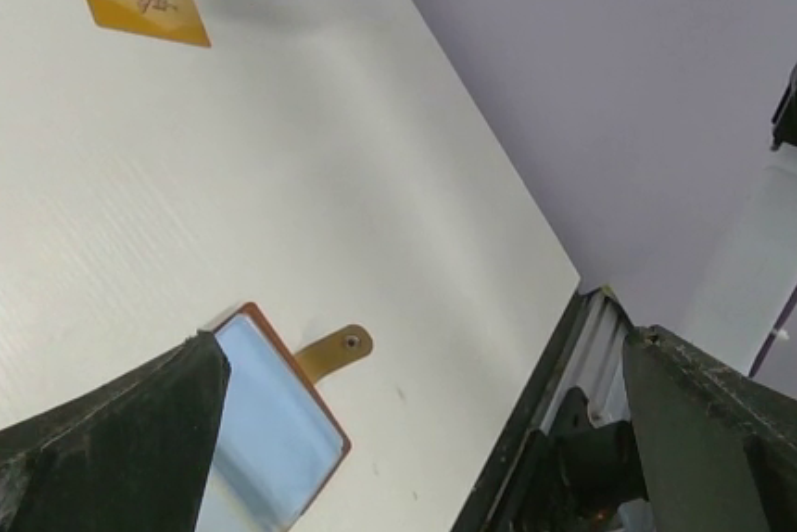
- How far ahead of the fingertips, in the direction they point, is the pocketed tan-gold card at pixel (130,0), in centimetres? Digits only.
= 31.9
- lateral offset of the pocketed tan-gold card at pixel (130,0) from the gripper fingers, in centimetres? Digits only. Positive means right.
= -19.2
